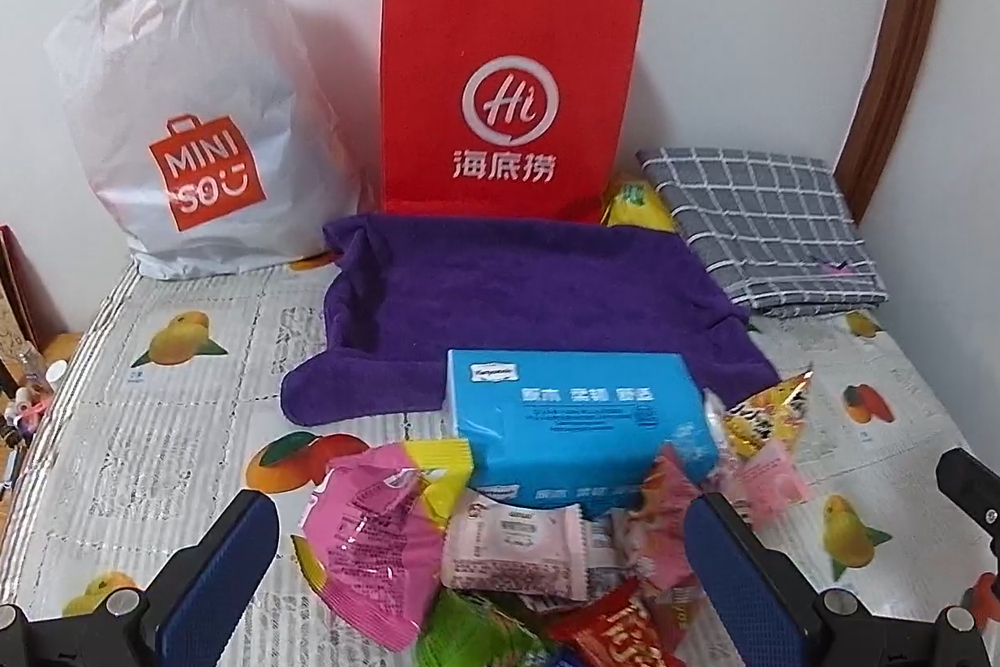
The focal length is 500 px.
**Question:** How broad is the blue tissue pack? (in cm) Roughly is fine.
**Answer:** 9 cm

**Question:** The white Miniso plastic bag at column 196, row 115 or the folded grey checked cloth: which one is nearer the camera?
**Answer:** The white Miniso plastic bag

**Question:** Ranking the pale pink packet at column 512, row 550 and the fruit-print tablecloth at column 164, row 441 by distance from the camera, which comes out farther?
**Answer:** The fruit-print tablecloth

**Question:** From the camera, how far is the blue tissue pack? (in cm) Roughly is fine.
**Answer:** 26 cm

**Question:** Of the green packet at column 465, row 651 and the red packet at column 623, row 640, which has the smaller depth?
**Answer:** The green packet

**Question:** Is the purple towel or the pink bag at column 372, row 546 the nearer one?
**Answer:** The pink bag

